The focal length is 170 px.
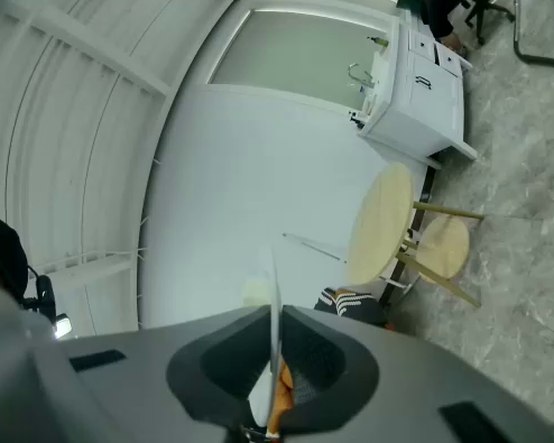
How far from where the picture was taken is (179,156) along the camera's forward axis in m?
1.54

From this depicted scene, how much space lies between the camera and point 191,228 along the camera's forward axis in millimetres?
1561

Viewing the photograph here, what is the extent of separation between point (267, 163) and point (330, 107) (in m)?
0.73

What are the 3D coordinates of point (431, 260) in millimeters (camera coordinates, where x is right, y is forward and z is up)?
(855, 727, -215)

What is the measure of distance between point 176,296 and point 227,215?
114.0 centimetres

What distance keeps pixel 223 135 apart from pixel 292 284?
1482mm

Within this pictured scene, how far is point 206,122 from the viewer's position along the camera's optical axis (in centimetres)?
146.9

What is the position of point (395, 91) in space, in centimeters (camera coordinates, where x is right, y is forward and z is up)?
(69.4, 73.5, 78.2)

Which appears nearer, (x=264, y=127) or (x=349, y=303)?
(x=349, y=303)

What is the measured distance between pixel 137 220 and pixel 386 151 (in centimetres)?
247.2

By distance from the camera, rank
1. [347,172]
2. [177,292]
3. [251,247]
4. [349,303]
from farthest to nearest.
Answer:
[177,292], [251,247], [347,172], [349,303]

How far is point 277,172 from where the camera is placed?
1378mm

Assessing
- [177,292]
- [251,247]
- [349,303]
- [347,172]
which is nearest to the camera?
[349,303]

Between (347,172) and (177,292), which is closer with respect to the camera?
(347,172)

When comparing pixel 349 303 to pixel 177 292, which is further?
pixel 177 292

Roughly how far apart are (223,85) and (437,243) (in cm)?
218.6

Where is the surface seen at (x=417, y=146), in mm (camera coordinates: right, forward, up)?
(1065, 1003, 582)

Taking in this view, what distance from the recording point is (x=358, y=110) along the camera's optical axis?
4.232 feet

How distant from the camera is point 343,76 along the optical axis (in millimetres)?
1301

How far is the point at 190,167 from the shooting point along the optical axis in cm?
152.6

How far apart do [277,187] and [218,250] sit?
789 mm

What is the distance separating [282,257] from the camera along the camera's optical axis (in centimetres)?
141.3

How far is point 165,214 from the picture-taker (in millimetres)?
1613
